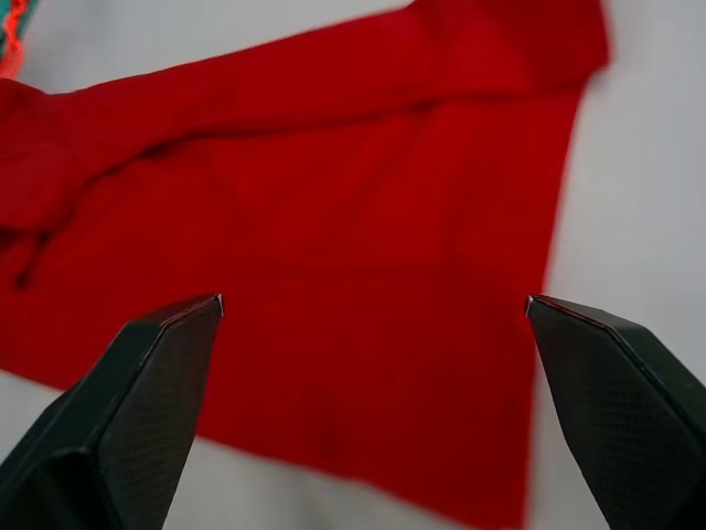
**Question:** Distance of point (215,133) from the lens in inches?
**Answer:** 9.6 inches

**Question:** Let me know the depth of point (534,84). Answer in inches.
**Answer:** 6.6 inches

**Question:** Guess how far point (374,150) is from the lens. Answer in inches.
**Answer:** 7.5 inches

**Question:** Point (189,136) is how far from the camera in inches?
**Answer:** 10.0 inches

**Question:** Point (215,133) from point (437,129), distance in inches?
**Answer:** 5.2 inches

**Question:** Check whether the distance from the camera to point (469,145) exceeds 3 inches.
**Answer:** Yep

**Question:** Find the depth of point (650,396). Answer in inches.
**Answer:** 2.4 inches

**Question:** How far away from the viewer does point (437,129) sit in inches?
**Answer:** 7.0 inches

